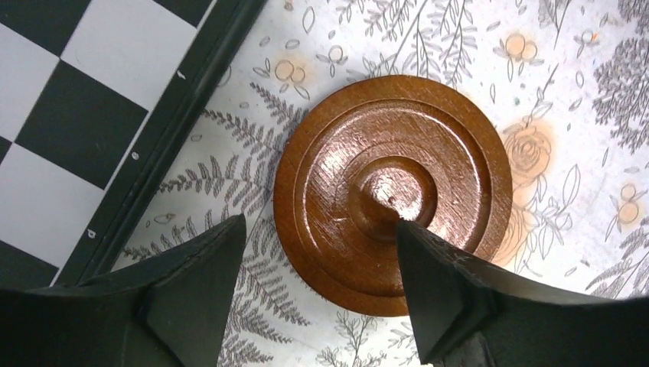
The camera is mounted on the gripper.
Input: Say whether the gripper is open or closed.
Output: The gripper is open.
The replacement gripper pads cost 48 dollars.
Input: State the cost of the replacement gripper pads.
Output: 48 dollars
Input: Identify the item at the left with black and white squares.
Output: It looks like a checkered game board, such as a chessboard.
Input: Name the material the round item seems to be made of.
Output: Varnished wood
Input: Could you estimate how much farther the spot at pixel 502,136 is from the camera than the spot at pixel 178,112?
Output: Roughly 3.4cm farther from the camera.
